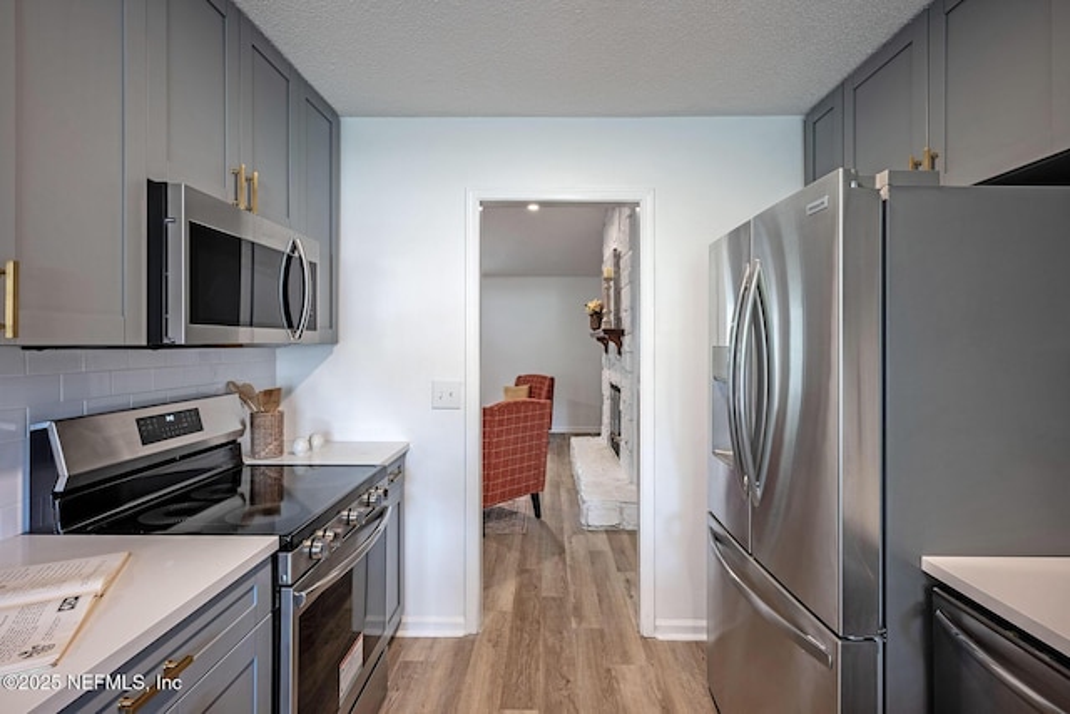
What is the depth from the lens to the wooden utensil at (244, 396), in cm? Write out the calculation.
Edge pixels: (228, 381), (262, 411)
True size parallel to the image plane: about 17.8 cm
Size in the image = sqrt((262 - 228)^2 + (411 - 381)^2) = 45 px
Focal length: about 590 px
Depth = focal length * true size / size in the image = 590 * 17.8 / 45 = 233.4 cm
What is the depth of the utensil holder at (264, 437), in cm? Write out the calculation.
Edge pixels: (266, 411), (266, 459)
True size parallel to the image plane: about 18.8 cm
Size in the image = 459 - 411 = 48 px
Depth = focal length * true size / size in the image = 590 * 18.8 / 48 = 231.1 cm
